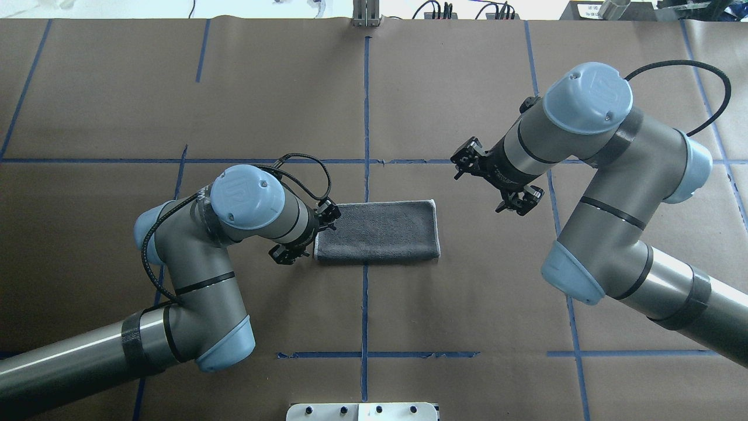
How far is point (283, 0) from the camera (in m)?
1.198
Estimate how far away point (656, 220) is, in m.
0.852
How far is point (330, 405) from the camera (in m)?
0.711
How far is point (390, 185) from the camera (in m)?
0.881
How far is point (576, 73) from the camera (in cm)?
42.1
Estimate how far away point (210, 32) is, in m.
1.020
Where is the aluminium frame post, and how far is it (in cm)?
(366, 13), 99.2 cm
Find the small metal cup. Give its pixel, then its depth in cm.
(610, 10), 107.7 cm
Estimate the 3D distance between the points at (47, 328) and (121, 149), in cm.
38.2
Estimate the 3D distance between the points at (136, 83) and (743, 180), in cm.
139.3
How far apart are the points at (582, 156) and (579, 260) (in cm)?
11.9
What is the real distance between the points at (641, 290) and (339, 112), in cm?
69.2
